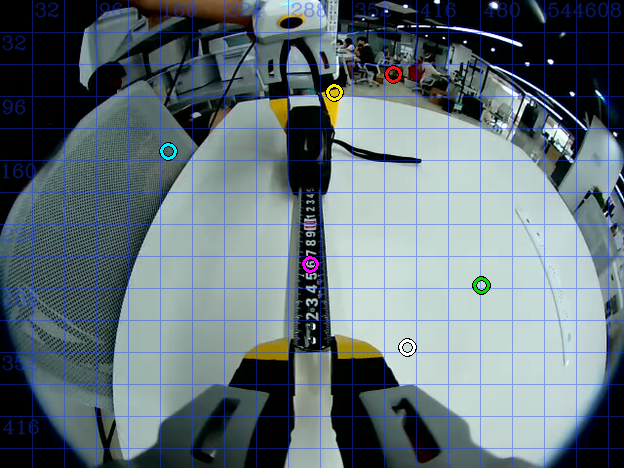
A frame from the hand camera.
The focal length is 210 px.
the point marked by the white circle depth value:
134 millimeters
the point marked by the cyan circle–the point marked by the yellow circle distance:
281 millimeters
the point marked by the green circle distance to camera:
162 millimeters
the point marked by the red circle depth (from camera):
3855 millimeters
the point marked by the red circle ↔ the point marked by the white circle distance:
6168 millimeters
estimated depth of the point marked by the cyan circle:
260 millimeters
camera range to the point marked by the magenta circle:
155 millimeters
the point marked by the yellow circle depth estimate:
191 millimeters
